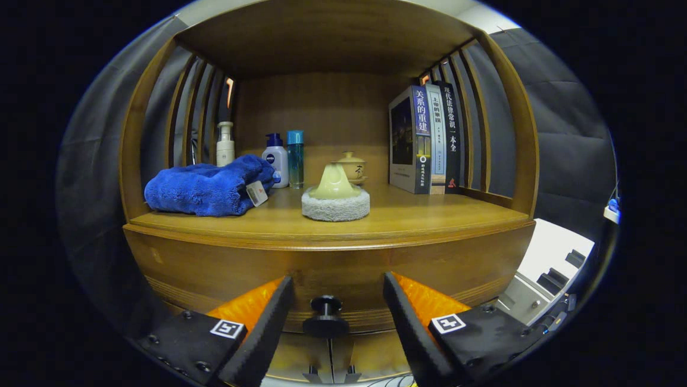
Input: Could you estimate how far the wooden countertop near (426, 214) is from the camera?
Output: 20.7 cm.
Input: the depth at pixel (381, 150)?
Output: 49.8 cm.
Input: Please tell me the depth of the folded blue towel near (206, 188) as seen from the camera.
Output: 17.7 cm.
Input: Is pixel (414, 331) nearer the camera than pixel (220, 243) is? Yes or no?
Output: Yes.
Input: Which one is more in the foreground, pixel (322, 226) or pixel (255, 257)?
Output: Pixel (255, 257).
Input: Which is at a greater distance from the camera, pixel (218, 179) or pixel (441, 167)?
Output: Pixel (441, 167).
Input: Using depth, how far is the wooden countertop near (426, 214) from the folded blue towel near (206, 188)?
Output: 25.0 cm.
